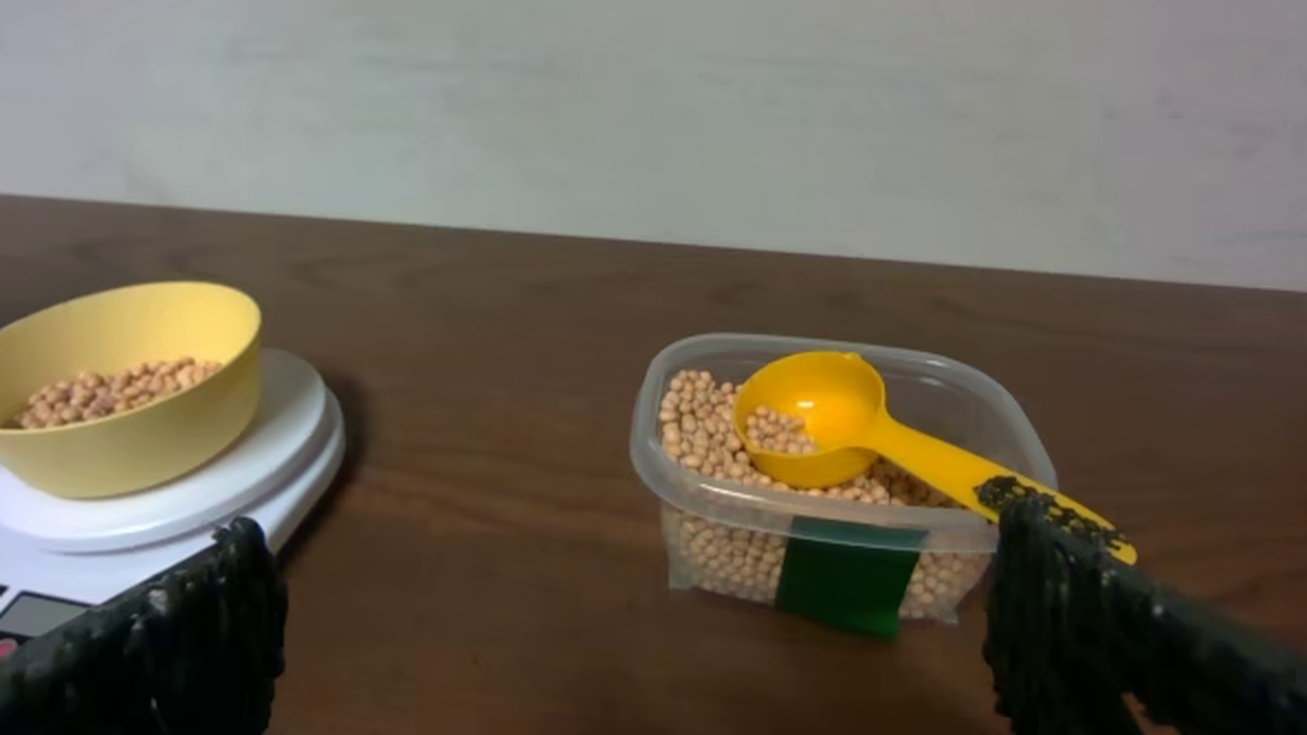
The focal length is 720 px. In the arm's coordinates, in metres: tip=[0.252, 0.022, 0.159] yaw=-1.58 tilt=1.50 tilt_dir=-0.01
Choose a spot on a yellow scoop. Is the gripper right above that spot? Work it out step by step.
Yellow scoop: at (817, 410)
Going straight down, the gripper lands: below the image
Offset right in the image ≈ 0.088 m
Offset up in the image ≈ 0.203 m
Image right, in the arm's axes = (cos(yaw), sin(yaw)) = (cos(-1.58), sin(-1.58)) = (-0.009, -1.000)
Image up, in the arm's axes = (-sin(yaw), cos(yaw)) = (1.000, -0.009)
Move = offset right * image right + offset up * image up = 0.088 * (-0.009, -1.000) + 0.203 * (1.000, -0.009) = (0.202, -0.090) m
Target = tip + move = (0.252, 0.022) + (0.202, -0.090) = (0.454, -0.068) m
Length of the move = sqrt(0.202^2 + (-0.090)^2) = 0.221 m
Lined up (within 0.02 m)? 0.221 >= 0.02, so no
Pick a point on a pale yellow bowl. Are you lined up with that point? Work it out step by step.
Pale yellow bowl: at (113, 439)
Going straight down, the gripper lands: below the image
Offset right in the image ≈ -0.188 m
Offset up in the image ≈ 0.142 m
Image right, in the arm's axes = (cos(yaw), sin(yaw)) = (cos(-1.58), sin(-1.58)) = (-0.009, -1.000)
Image up, in the arm's axes = (-sin(yaw), cos(yaw)) = (1.000, -0.009)
Move = offset right * image right + offset up * image up = -0.188 * (-0.009, -1.000) + 0.142 * (1.000, -0.009) = (0.144, 0.187) m
Target = tip + move = (0.252, 0.022) + (0.144, 0.187) = (0.396, 0.209) m
Length of the move = sqrt(0.144^2 + 0.187^2) = 0.236 m
Lined up (within 0.02 m)? 0.236 >= 0.02, so no
